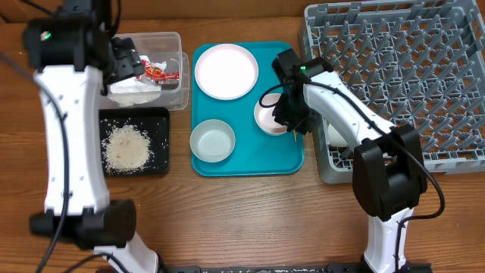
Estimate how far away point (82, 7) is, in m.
0.457
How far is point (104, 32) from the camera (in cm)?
44.6
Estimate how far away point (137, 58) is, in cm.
61.6
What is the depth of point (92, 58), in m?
0.418
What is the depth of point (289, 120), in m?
0.802
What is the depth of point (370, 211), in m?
0.531
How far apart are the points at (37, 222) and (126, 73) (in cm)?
28.3
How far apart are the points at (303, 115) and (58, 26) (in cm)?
50.8
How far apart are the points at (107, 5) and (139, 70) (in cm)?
14.3
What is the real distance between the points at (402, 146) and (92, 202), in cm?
44.0
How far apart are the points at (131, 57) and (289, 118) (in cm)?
37.0
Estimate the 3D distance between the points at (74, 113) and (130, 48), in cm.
25.2
